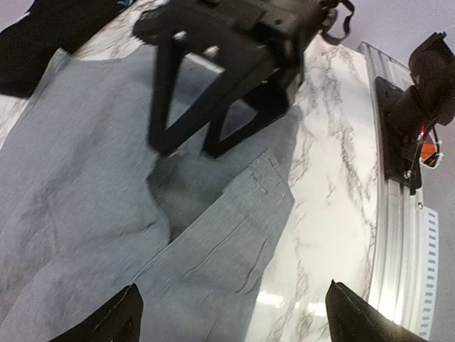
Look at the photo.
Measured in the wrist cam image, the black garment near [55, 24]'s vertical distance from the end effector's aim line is 196 mm up.
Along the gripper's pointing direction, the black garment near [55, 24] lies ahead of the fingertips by 265 mm.
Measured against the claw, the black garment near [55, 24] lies left.
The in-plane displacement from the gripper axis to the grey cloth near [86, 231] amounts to 129 mm to the left and 32 mm down.
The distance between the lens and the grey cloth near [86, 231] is 180 mm.
